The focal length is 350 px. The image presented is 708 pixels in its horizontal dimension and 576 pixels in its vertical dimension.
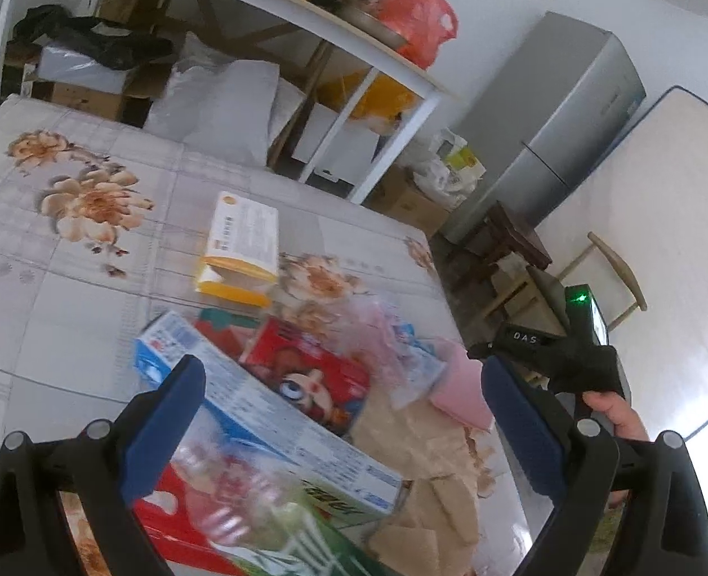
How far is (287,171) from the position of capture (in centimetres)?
144.3

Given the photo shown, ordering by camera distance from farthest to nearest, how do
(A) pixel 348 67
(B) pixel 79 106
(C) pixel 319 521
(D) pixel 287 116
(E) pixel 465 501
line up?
(A) pixel 348 67, (D) pixel 287 116, (B) pixel 79 106, (E) pixel 465 501, (C) pixel 319 521

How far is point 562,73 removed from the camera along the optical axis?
1314 millimetres

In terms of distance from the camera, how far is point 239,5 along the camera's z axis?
1.173 m

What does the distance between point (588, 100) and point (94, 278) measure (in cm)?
205.3

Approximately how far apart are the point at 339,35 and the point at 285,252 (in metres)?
0.456

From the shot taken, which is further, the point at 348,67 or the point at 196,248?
the point at 348,67

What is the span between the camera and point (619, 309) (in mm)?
1247

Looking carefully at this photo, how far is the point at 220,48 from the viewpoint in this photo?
109.4cm

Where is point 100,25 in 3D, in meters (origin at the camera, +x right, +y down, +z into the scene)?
(-0.685, -0.693, 0.531)

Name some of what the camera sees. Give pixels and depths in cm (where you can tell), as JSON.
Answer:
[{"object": "green bottle", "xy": [343, 575]}, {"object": "yellow box", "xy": [241, 253], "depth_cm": 29.4}, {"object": "red box", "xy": [309, 372], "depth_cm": 21.9}, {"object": "flowered table", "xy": [33, 253]}]

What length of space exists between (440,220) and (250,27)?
4.320ft

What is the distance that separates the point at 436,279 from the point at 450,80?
1767 mm

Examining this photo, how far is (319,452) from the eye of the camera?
199 millimetres

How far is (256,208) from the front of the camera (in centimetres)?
34.2

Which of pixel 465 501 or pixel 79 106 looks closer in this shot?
pixel 465 501

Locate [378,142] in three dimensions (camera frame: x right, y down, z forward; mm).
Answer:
(122, -707, 1587)

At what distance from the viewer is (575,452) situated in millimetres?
65
